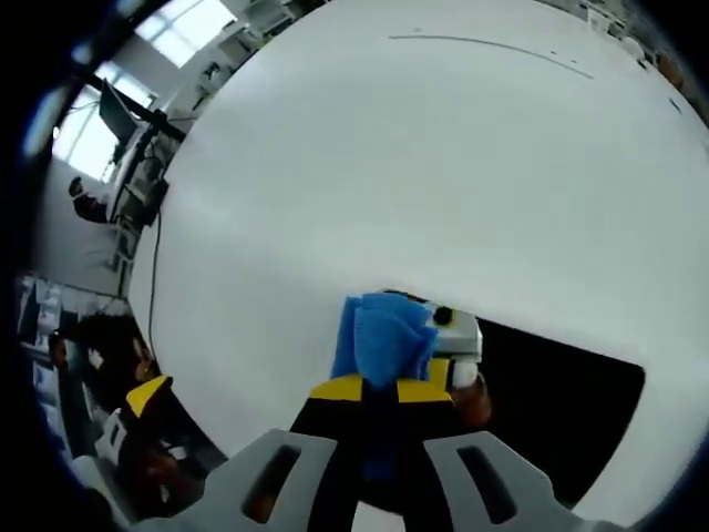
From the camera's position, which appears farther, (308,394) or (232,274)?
(232,274)

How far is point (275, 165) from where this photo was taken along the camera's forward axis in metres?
0.20

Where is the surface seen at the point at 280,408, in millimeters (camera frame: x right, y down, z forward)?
(-70, 108, 151)

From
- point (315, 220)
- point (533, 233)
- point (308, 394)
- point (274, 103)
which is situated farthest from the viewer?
point (274, 103)

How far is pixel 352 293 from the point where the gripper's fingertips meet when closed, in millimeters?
52

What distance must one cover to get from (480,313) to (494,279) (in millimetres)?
22

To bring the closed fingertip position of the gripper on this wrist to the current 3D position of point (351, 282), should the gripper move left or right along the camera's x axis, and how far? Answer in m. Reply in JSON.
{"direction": "left", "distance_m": 0.023}

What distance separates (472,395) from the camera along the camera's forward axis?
10.8 centimetres

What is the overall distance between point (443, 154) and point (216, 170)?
28.3 centimetres

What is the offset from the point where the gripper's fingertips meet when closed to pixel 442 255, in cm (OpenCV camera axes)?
(3.3, -6.5, 1.1)

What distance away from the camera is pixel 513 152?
13.5cm

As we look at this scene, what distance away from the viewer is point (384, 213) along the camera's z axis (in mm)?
156

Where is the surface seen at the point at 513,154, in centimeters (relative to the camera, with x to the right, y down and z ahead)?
(10.7, -8.7, 13.4)

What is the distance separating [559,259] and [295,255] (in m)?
0.19

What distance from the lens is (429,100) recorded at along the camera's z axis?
165 mm

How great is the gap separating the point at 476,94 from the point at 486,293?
0.589 feet

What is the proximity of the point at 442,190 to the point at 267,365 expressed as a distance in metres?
0.18

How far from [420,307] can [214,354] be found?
0.664ft

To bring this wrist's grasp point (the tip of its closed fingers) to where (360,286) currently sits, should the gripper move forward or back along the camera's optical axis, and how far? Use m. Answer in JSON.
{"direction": "forward", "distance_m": 0.023}

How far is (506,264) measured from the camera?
12.5 centimetres

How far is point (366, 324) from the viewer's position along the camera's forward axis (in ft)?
0.34

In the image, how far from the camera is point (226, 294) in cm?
19.0

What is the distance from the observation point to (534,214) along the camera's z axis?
0.406ft

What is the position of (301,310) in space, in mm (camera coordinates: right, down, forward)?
(-49, 28, 161)

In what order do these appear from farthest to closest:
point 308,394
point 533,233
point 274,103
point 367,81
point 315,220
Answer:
point 274,103 > point 367,81 > point 315,220 > point 308,394 > point 533,233

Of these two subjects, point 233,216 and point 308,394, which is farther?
point 233,216

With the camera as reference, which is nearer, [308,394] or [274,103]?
[308,394]
